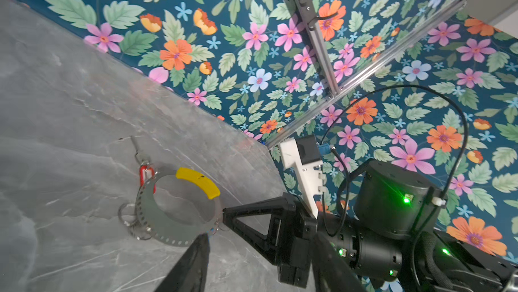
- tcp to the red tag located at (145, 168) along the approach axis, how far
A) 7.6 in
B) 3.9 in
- A
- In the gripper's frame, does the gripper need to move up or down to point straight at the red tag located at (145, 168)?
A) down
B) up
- A
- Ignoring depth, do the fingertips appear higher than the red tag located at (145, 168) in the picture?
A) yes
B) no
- B
